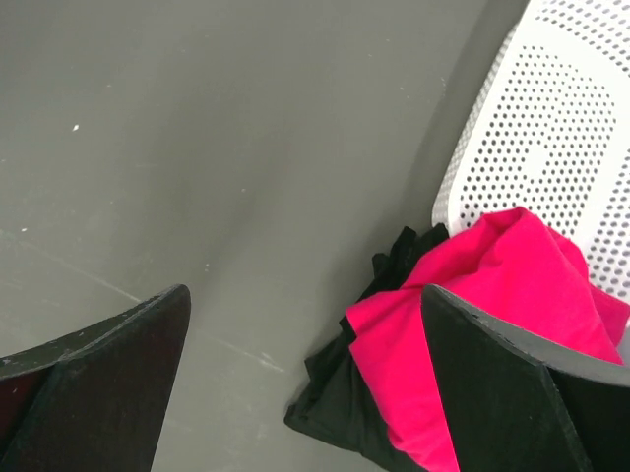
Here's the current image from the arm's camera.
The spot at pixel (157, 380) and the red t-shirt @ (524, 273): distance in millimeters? around 281 millimeters
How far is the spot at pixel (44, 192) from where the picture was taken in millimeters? around 357 millimeters
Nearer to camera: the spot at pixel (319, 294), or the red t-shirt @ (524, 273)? the red t-shirt @ (524, 273)
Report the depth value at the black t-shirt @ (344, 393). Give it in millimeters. around 343 millimeters
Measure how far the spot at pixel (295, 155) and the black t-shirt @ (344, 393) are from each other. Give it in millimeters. around 238 millimeters
